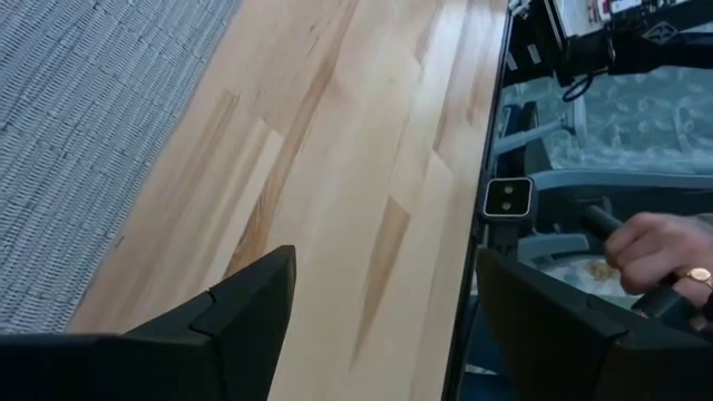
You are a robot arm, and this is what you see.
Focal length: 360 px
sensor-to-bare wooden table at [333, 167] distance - 8.8 in.
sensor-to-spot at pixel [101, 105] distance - 5.2 in.
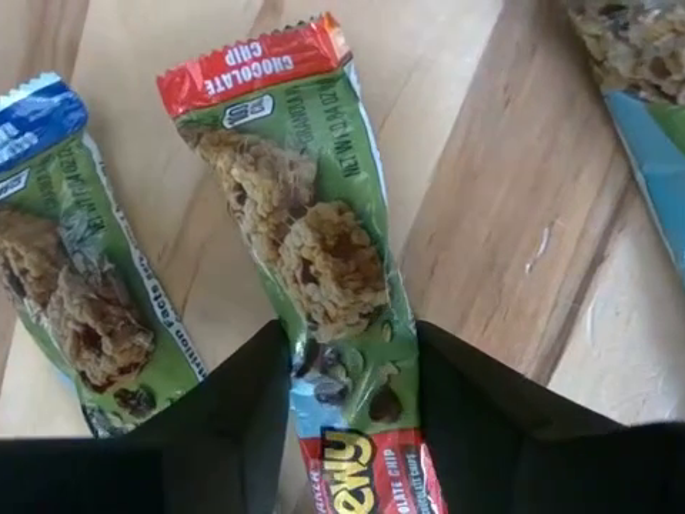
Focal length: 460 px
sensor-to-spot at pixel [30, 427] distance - 4.7 in.
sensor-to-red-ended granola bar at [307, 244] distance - 3.3 in.
